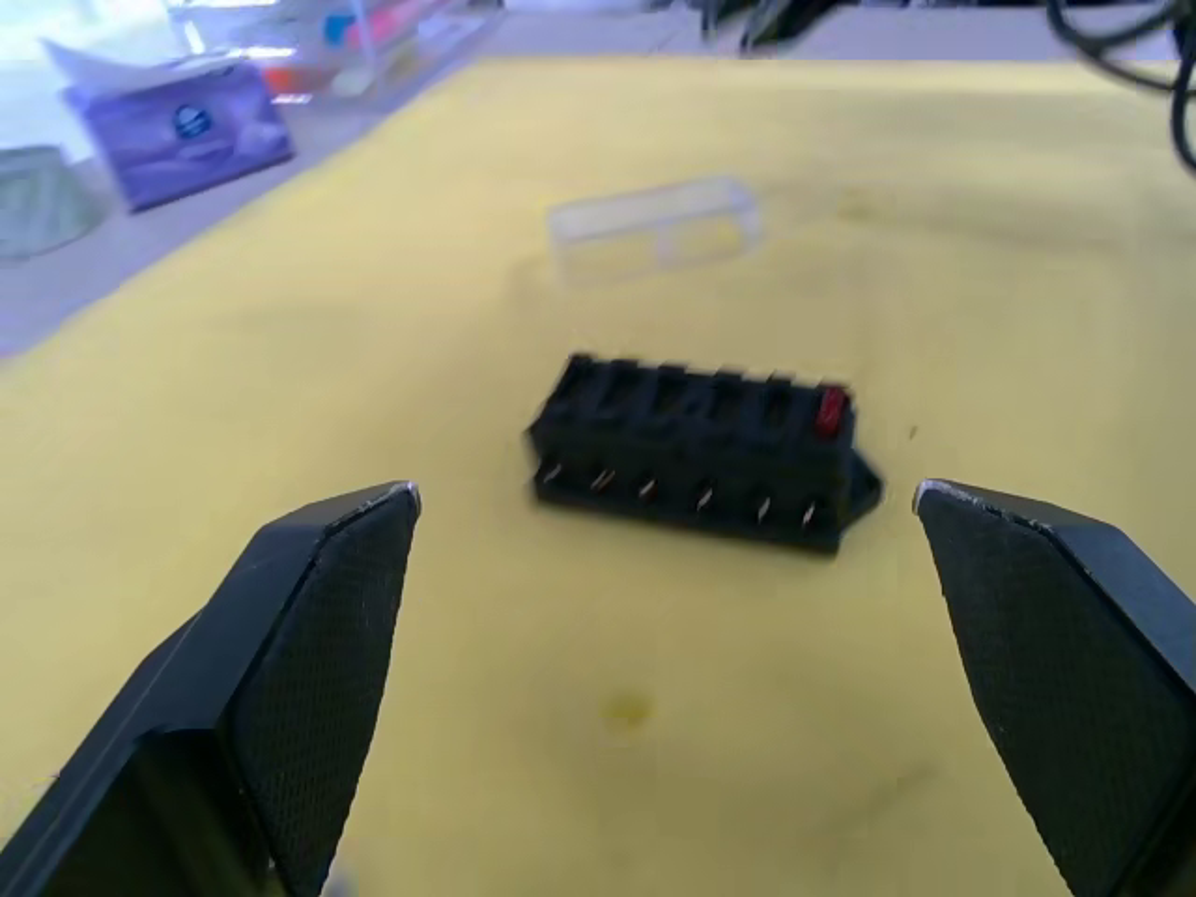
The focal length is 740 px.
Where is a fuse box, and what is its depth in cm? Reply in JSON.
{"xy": [697, 449], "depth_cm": 20.4}
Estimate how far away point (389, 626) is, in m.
0.090
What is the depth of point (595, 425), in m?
0.216
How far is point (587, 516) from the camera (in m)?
0.225
